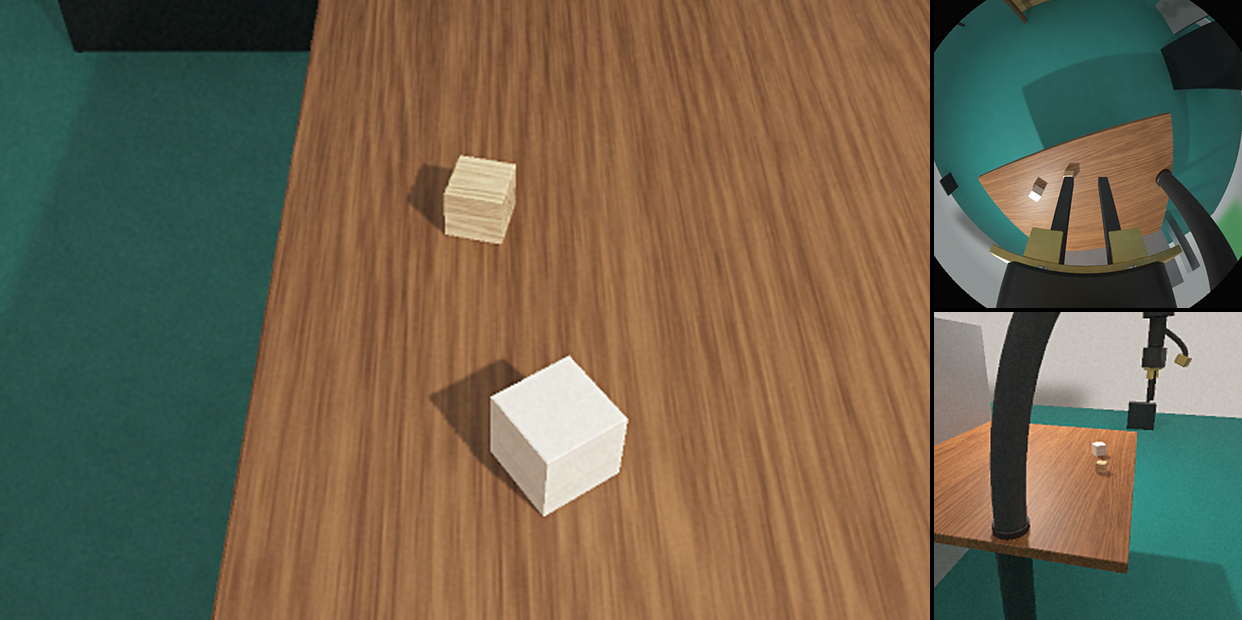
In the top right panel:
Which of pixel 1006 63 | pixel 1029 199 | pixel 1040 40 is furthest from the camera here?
pixel 1006 63

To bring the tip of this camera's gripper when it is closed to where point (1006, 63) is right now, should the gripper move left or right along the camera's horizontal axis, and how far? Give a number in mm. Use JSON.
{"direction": "left", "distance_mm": 871}

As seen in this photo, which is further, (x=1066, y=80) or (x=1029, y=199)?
(x=1066, y=80)

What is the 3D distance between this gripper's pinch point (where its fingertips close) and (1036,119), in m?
1.065

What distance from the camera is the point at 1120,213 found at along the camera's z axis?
0.542 metres

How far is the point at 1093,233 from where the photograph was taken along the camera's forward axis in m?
0.620

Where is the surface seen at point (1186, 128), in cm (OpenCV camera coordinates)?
(122.3, -31.0, 102.6)

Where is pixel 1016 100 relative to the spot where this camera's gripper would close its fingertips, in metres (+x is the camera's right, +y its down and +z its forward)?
(-0.707, -0.561, 0.786)

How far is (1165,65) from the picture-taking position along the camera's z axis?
2.504 ft

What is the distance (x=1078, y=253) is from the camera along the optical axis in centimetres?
72.2

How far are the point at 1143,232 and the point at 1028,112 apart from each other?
144.5 centimetres

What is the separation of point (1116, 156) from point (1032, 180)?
1.187ft

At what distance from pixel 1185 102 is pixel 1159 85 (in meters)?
0.432

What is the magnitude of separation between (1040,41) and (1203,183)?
11.024 ft

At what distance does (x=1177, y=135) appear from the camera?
1.060 meters

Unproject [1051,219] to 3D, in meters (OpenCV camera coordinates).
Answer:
(-0.205, 0.374, 0.557)

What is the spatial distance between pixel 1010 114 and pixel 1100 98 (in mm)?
922

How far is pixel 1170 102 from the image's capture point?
0.920 meters

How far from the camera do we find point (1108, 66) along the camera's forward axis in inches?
32.00

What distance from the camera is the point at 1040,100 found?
924 millimetres

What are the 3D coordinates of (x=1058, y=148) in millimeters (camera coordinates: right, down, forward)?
(-107, -19, 399)

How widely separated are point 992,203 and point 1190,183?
140.91 inches

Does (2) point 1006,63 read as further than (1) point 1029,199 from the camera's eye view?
Yes

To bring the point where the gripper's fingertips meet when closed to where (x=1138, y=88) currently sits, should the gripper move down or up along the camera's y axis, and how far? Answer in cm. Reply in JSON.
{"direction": "up", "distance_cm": 64.8}

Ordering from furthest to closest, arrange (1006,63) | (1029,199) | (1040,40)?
(1006,63)
(1040,40)
(1029,199)

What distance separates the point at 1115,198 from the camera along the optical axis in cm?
49.4
